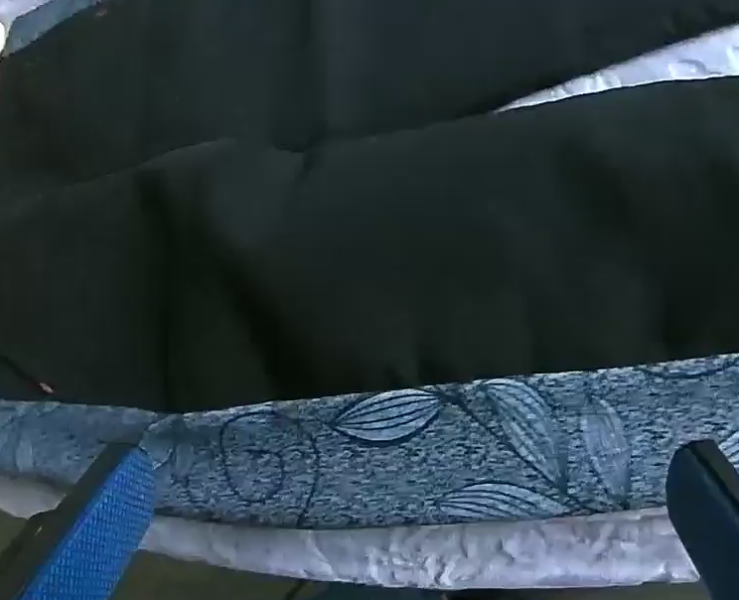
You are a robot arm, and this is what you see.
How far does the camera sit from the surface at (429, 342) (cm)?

around 24.6 cm

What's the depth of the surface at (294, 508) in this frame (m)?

around 0.263 m

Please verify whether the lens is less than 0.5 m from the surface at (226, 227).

yes

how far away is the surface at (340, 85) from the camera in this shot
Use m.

around 0.309 m

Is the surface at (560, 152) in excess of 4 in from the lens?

yes

